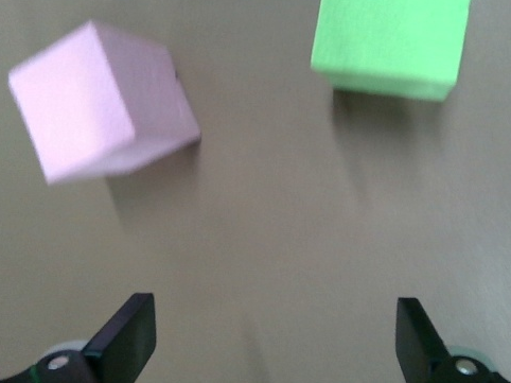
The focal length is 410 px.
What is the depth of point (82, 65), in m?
0.200
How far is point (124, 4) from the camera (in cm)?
26.2
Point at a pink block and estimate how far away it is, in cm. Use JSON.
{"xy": [103, 104], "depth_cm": 19.9}
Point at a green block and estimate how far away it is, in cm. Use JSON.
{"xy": [397, 11], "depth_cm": 16.7}
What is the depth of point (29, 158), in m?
0.288
